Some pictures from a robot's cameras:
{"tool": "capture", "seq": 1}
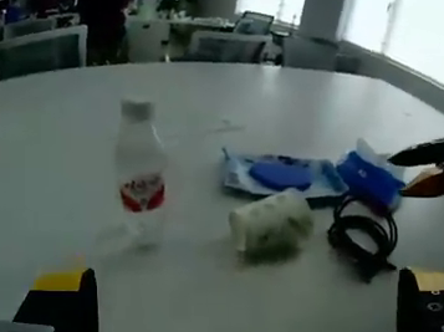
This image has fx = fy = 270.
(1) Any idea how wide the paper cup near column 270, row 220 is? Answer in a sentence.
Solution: The physical width of the paper cup near column 270, row 220 comes out to 103 millimeters.
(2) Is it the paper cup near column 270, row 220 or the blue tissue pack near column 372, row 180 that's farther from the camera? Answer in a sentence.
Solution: Depth comparison of the paper cup near column 270, row 220 and the blue tissue pack near column 372, row 180: the farther is the blue tissue pack.
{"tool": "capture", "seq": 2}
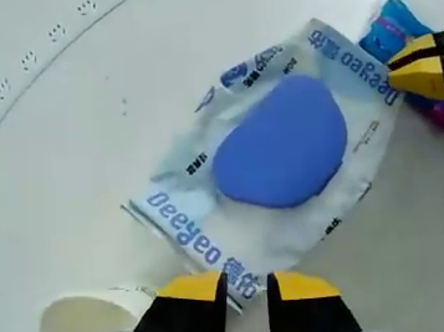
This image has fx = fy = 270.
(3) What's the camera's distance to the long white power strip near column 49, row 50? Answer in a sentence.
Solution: The camera sees the long white power strip near column 49, row 50 at a depth of 211 millimeters.
